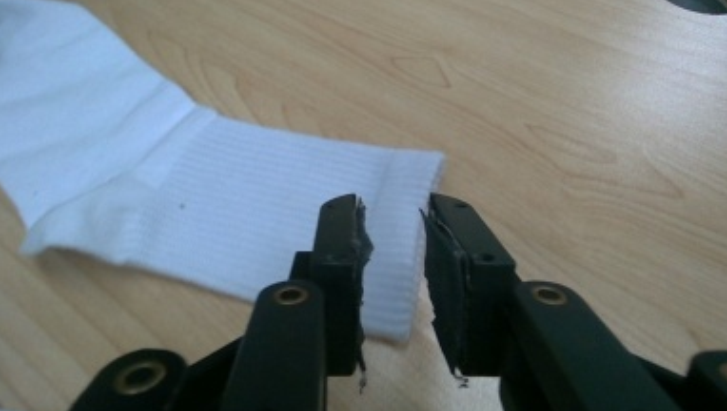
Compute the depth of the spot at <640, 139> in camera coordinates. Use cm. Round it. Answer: Approx. 17 cm.
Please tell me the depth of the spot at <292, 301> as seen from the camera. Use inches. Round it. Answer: Approx. 3 in.
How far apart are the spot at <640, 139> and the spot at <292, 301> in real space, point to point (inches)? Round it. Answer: Approx. 7 in.
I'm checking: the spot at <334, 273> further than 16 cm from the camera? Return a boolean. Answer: False
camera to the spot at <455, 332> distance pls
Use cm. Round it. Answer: Approx. 8 cm.
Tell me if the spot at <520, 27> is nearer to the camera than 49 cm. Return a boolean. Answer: True
